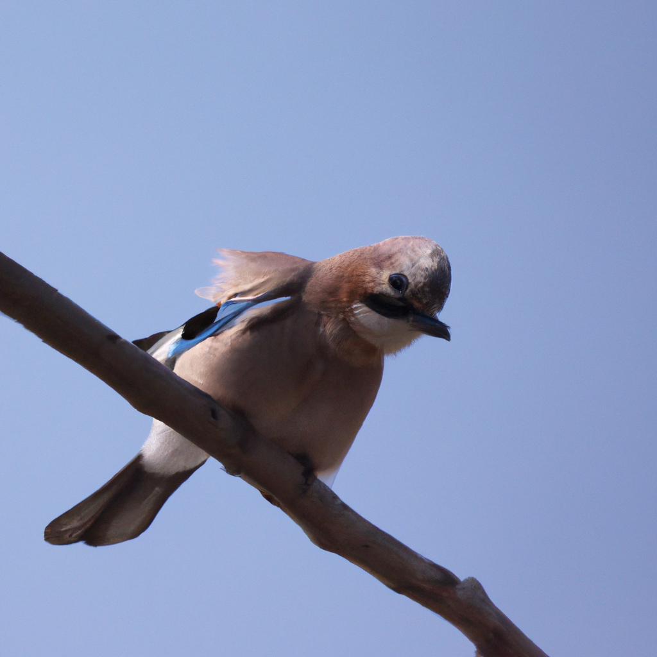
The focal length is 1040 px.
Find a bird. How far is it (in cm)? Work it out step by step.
Pixel: (277, 364)
Edges: (47, 539), (435, 243)
Span in the image = √((435 − 47)² + (539 − 243)²) = 488 px
Actual span ≈ 25.0 cm
Distance = focal length × actual span / span in the image = 1040 × 25.0 / 488 = 53.3 cm
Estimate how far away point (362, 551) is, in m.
0.532
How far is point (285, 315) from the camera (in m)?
0.535
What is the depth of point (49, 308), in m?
0.448
